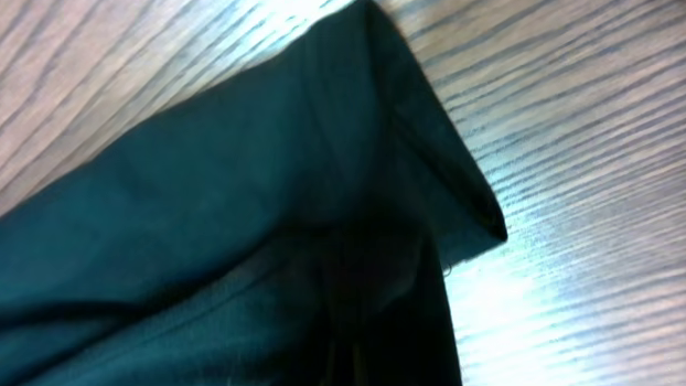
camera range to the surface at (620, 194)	14.5 centimeters
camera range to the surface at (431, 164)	14.6 centimeters
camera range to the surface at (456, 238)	16.2 centimeters
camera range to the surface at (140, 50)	13.8 centimeters
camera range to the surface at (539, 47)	12.2 centimeters
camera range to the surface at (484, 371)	20.9 centimeters
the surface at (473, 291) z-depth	17.9 centimeters
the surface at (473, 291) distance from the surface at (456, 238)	3.7 centimeters
